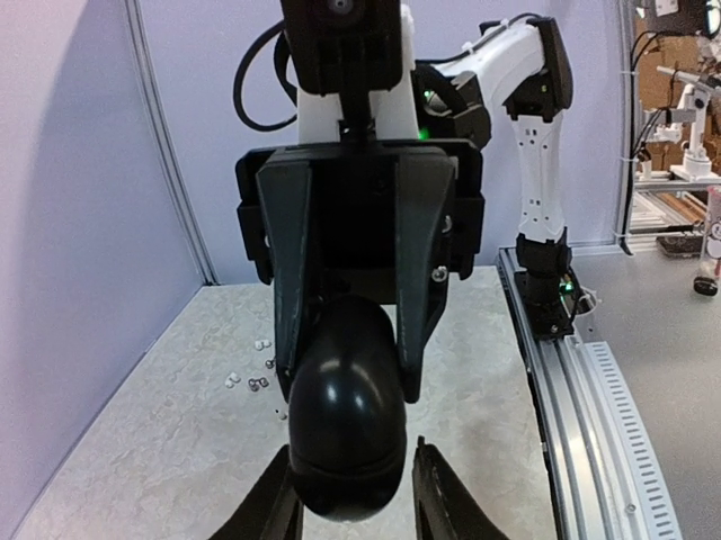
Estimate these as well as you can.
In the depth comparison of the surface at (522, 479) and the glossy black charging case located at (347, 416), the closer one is the glossy black charging case located at (347, 416).
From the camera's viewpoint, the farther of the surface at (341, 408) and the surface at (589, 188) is the surface at (589, 188).
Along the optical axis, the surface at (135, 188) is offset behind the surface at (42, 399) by 27.8 centimeters.
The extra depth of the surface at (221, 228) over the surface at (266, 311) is 14.8 centimeters.
